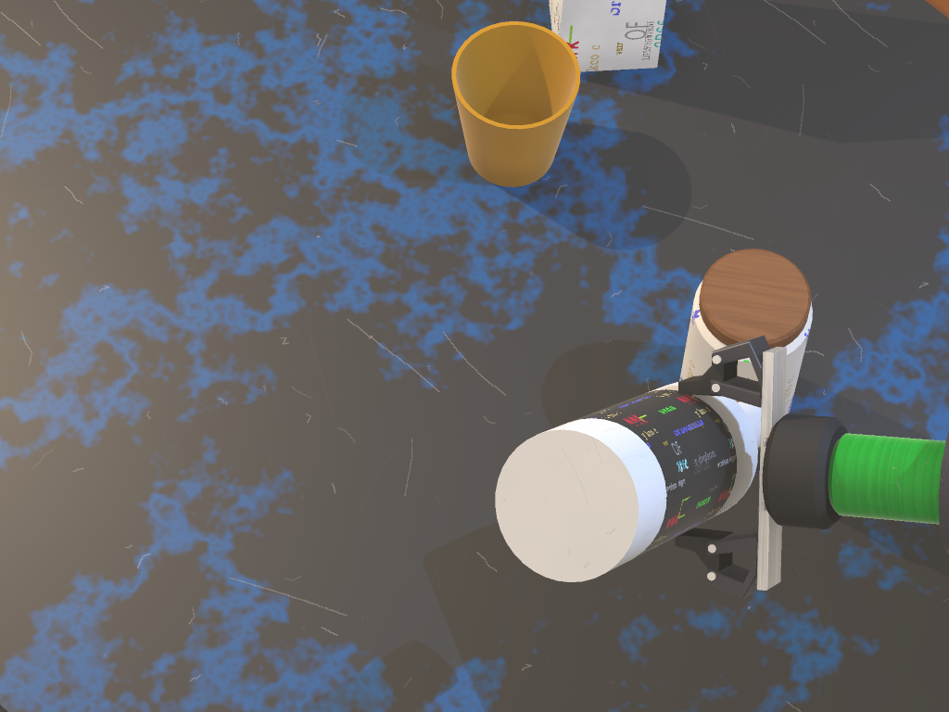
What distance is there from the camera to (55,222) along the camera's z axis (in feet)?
6.97

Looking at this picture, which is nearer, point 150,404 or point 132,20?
point 150,404

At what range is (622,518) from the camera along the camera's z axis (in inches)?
58.93

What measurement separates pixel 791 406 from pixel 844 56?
289mm

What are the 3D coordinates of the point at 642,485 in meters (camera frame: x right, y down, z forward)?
(0.082, 0.063, 1.501)

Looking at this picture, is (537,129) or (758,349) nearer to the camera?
(758,349)

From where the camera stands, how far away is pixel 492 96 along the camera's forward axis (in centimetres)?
215.0

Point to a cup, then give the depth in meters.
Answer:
[514,93], 2.152 meters

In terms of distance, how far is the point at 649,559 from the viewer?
6.602 feet

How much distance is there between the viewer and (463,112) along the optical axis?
2076mm

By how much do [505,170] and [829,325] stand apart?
0.812 feet

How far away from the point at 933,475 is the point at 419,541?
0.53 metres

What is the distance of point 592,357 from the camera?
208.3cm

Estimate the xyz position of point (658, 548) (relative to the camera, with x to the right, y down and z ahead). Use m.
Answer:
(0.121, 0.126, 2.016)

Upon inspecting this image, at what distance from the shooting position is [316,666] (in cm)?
197.1

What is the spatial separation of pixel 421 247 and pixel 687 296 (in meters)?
0.19

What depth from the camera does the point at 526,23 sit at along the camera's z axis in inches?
82.55
